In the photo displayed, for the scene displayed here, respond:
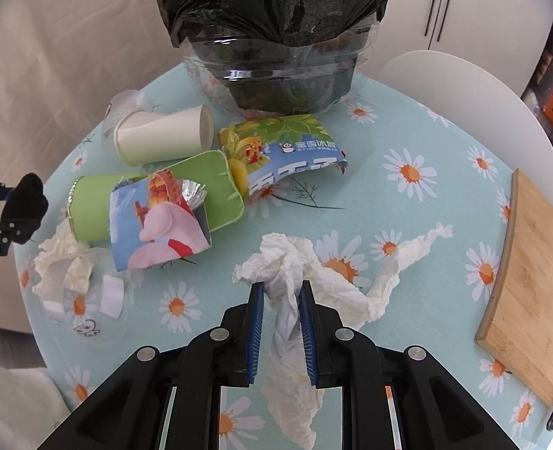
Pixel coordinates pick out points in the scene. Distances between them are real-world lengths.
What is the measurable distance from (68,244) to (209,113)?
0.662ft

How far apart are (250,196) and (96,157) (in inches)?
10.66

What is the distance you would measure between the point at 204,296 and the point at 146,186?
0.326ft

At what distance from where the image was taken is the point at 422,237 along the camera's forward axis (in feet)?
0.588

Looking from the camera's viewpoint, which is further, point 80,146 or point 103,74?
point 103,74

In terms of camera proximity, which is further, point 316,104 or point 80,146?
point 80,146

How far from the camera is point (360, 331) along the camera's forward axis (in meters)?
0.162

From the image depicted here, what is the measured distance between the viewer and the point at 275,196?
0.218 meters

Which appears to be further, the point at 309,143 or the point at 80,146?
the point at 80,146

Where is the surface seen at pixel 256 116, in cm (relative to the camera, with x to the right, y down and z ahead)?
(-2.1, -11.2, 23.1)

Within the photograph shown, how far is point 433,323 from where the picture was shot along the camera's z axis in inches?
6.19

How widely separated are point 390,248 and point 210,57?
232mm

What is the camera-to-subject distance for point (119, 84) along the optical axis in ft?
1.461

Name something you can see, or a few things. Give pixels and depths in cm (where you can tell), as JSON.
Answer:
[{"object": "green foil-lined cup", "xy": [92, 208], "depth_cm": 17.8}, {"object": "black trash bag", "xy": [278, 34], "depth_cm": 13.8}, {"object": "white chair", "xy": [466, 97]}, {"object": "wooden board", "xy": [533, 278]}, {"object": "long crumpled white tissue", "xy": [317, 278], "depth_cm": 13.3}, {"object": "white paper cup", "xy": [164, 136], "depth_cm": 20.3}]

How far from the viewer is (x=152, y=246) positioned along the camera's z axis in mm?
163

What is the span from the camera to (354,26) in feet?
0.471

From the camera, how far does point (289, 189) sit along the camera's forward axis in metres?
0.220

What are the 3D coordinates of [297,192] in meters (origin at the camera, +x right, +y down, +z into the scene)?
(0.019, -0.029, 0.218)
